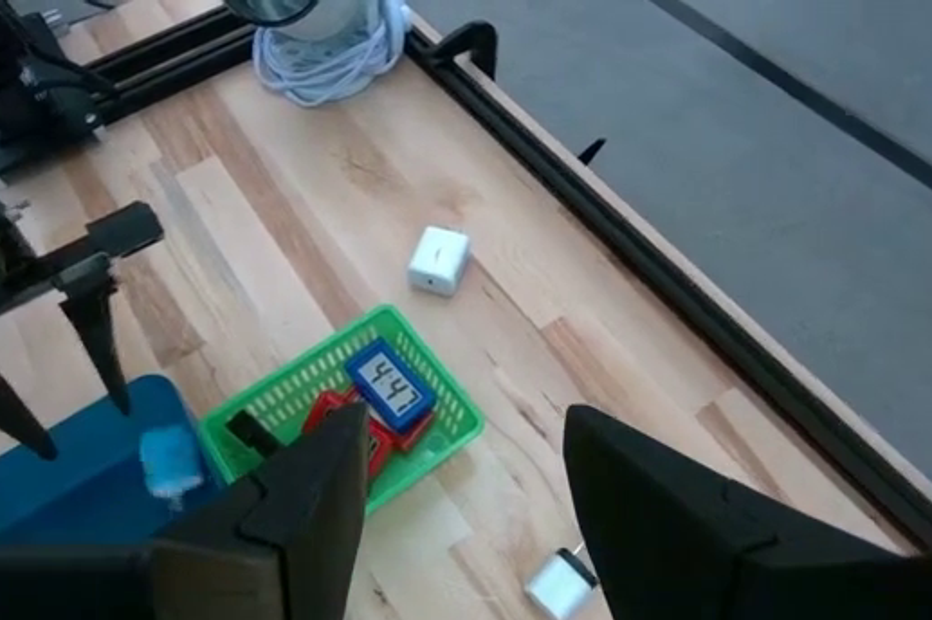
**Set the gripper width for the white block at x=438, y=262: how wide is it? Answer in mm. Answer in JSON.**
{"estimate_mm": 40}

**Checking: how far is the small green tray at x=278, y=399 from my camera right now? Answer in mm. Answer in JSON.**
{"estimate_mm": 405}

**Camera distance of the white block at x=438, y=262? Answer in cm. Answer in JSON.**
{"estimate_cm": 46.1}

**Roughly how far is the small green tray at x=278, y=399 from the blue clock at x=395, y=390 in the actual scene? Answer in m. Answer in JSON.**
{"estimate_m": 0.081}

